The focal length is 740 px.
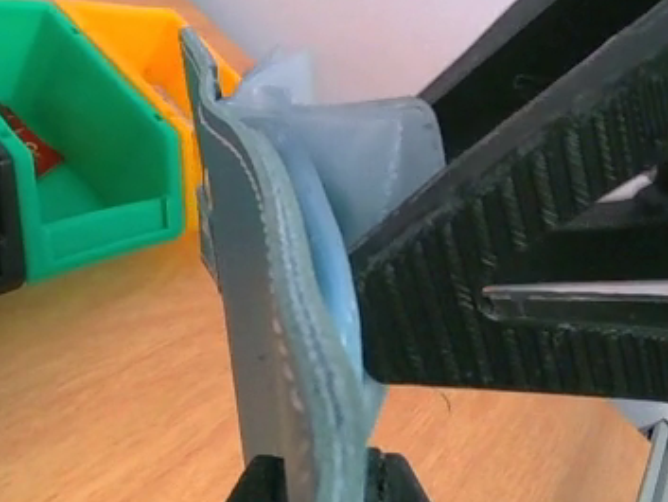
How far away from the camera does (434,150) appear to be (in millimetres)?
104

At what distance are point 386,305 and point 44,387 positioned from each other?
333mm

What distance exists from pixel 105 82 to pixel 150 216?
9.7cm

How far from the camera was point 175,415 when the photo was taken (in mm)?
406

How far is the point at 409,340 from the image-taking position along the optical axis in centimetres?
8.5

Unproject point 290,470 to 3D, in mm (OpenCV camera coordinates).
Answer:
(-5, 23, 77)

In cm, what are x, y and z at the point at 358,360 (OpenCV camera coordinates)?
(0.3, 1.2, 8.0)

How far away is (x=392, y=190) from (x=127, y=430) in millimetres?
319

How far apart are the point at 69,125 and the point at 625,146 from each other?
48.0 cm

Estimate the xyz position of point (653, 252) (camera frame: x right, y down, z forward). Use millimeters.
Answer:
(51, 0, 119)

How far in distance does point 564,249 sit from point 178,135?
0.377 m

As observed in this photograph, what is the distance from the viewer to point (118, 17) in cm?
54.0

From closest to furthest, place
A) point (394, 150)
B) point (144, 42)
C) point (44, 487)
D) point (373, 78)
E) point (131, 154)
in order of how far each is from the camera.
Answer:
point (394, 150), point (44, 487), point (131, 154), point (144, 42), point (373, 78)

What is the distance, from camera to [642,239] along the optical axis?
118 mm

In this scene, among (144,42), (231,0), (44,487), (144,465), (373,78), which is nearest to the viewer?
(44,487)

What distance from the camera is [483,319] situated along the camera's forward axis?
0.273 ft

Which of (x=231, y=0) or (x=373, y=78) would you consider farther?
(x=231, y=0)

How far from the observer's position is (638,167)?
2.93 inches

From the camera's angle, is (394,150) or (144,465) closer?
(394,150)

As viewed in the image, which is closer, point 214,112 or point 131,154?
point 214,112

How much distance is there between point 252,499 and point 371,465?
15 mm

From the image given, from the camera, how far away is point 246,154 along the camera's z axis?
0.096m

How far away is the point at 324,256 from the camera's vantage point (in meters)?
0.084
